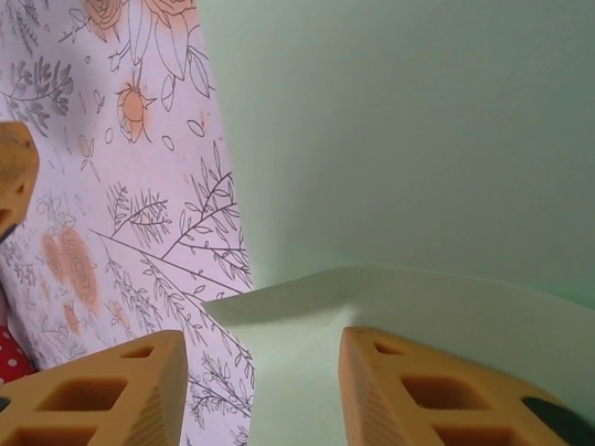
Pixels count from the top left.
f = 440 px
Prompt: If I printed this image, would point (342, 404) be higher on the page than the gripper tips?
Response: No

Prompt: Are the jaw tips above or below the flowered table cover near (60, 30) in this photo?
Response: Below

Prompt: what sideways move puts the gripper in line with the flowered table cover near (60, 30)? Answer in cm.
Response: 7.7 cm left

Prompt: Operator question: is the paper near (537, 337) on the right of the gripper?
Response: Yes

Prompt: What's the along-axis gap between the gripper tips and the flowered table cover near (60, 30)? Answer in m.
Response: 0.105 m

